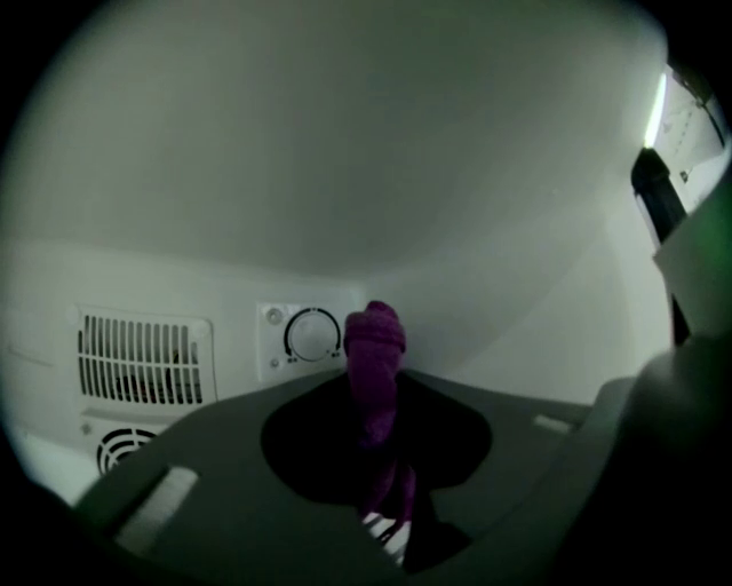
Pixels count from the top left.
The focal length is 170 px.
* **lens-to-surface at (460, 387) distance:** 2.8in
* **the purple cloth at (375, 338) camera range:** 3.3in
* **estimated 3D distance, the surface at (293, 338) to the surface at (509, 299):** 4.8in
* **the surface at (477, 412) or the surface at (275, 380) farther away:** the surface at (275, 380)
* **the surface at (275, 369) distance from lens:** 3.5in
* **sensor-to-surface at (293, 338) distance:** 3.9in
